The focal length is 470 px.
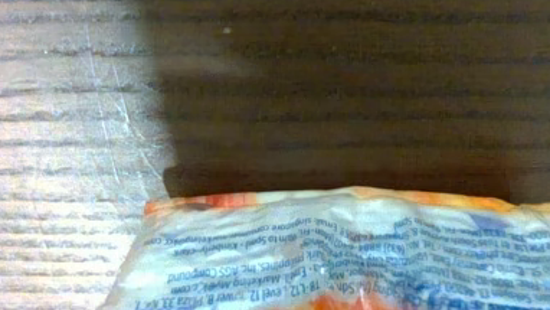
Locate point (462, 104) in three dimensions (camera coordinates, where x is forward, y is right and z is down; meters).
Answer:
(0.073, 0.031, -0.008)

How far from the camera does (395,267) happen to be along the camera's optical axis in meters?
0.064

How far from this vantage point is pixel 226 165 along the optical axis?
0.278ft

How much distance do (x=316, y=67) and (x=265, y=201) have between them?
0.025 metres

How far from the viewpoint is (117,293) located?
70 millimetres

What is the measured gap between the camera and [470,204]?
2.99 inches

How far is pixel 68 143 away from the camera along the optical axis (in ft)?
0.283

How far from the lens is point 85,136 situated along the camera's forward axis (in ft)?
0.278

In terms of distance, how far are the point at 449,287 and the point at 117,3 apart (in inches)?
2.46

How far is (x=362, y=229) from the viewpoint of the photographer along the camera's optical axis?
0.071 meters

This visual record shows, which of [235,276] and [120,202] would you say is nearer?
[235,276]

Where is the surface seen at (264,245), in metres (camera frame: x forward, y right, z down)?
(0.071, -0.001, 0.014)

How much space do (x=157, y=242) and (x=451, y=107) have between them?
0.168 ft

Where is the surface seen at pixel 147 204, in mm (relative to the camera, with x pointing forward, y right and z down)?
(88, -22, 9)

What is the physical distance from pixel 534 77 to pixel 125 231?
7.9 cm

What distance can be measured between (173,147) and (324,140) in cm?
2.6

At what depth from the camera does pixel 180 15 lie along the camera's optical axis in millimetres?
71

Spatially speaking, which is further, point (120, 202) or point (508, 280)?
point (120, 202)

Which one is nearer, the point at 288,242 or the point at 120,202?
the point at 288,242

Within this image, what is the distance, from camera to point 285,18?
2.74 inches

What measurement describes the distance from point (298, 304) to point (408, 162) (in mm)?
32
